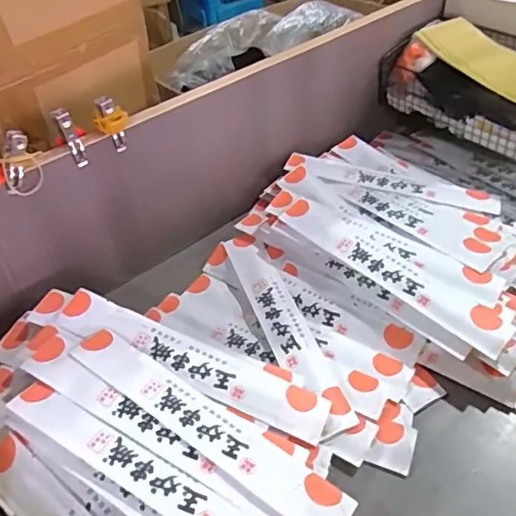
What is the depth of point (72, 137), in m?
0.519
